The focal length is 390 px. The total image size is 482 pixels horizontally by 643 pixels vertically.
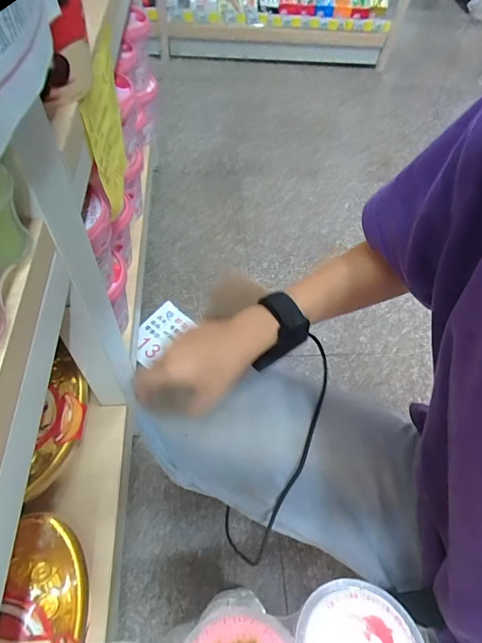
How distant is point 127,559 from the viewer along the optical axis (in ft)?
2.058

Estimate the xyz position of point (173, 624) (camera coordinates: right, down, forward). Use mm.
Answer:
(-103, 458, 584)

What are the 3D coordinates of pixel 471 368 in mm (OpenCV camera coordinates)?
(137, 28, 230)

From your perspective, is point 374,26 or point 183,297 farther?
point 374,26

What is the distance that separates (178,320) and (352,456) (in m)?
0.561

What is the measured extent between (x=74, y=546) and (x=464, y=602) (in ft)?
1.159

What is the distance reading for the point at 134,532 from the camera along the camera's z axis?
0.647 m

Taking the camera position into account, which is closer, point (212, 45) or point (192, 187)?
point (192, 187)

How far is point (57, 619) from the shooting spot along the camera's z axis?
0.376 metres

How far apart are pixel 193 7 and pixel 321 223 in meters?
1.549

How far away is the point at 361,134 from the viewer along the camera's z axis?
1.419 metres

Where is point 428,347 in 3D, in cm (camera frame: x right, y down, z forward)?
(43.6, 6.1, 89.6)

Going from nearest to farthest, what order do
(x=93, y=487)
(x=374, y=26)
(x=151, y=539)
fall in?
1. (x=93, y=487)
2. (x=151, y=539)
3. (x=374, y=26)

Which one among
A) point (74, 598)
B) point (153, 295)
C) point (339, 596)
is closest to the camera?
point (339, 596)

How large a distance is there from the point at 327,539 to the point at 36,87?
476mm

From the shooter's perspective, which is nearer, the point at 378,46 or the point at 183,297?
the point at 183,297

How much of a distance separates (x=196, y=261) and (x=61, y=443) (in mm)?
641

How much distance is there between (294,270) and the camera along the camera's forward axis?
39.51 inches

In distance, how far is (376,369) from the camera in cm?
84.0

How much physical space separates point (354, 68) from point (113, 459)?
73.91 inches

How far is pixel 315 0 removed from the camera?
163.7cm

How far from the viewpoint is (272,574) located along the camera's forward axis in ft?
2.038

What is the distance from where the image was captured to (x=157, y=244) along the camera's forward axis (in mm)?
1054
